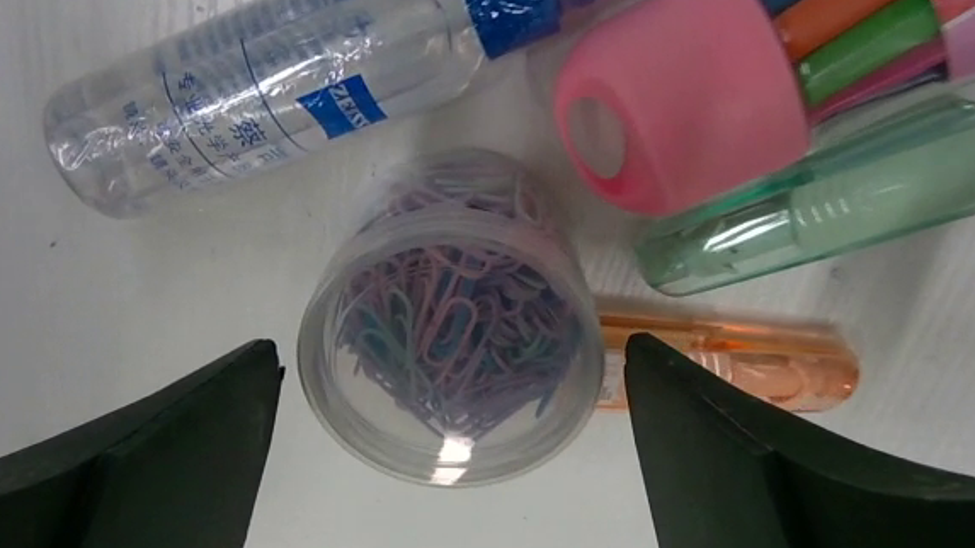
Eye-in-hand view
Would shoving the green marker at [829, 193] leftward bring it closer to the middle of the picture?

yes

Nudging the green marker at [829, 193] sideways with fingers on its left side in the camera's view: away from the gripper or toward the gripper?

away from the gripper

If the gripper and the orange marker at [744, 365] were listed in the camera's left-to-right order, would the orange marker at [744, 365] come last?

yes

